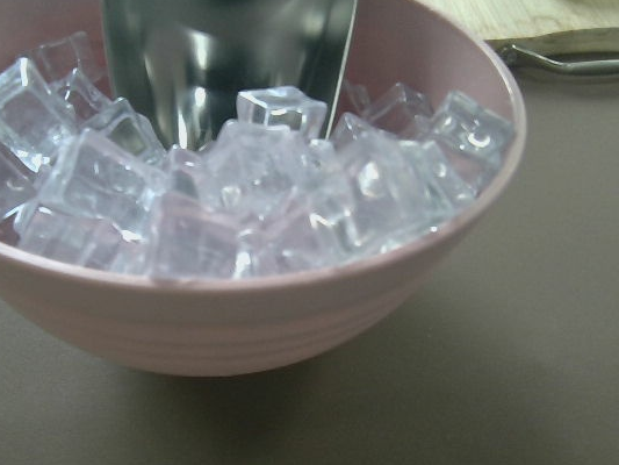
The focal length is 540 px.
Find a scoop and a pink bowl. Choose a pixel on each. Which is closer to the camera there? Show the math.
Scoop: at (184, 51), depth ≈ 20.9 cm
Pink bowl: at (204, 327), depth ≈ 13.1 cm
Comparison: 13.1 < 20.9
Closer to the camera: pink bowl
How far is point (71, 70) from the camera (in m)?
0.222
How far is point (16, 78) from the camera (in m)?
0.211
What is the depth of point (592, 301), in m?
0.244
